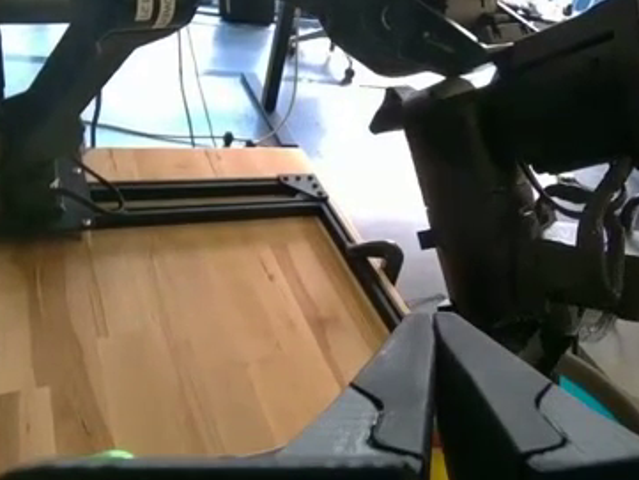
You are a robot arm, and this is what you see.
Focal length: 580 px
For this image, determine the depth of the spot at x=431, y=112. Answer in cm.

27cm

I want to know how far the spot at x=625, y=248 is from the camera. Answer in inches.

10in

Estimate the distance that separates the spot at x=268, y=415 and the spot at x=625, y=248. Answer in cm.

41cm

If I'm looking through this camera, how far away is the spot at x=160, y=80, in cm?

292cm

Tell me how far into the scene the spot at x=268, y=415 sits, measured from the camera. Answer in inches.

23in

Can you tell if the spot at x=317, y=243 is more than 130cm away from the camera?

no

